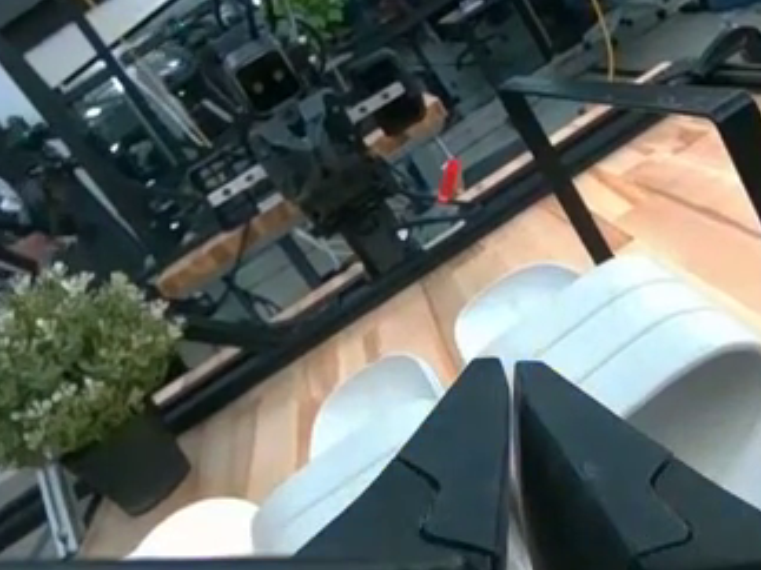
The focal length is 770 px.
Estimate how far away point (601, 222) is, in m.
0.638
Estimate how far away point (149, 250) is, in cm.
191.8
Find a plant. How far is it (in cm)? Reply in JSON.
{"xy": [67, 349], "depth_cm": 57.6}
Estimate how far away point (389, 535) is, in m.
0.061
